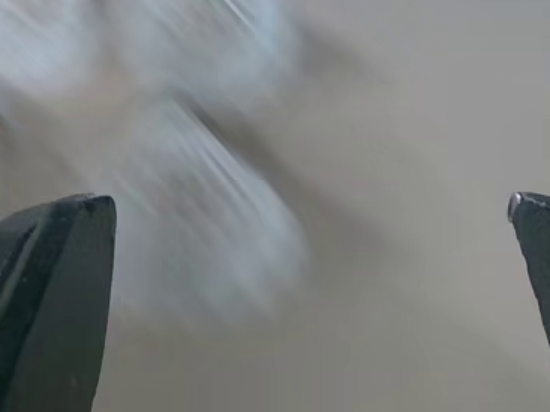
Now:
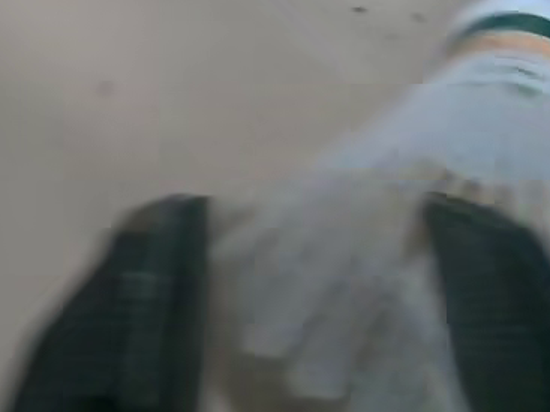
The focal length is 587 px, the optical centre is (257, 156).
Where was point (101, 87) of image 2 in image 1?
out of view
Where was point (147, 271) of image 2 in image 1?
on the gripper
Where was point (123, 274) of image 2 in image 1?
on the gripper
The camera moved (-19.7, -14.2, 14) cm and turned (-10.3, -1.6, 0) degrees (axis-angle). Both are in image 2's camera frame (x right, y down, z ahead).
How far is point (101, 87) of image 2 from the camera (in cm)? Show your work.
In image 1: out of view, so can't triangulate
Estimated depth ~ 11.2 cm
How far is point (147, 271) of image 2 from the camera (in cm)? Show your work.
In image 1: it moves with the camera, so can't triangulate
Estimated depth ~ 7.0 cm
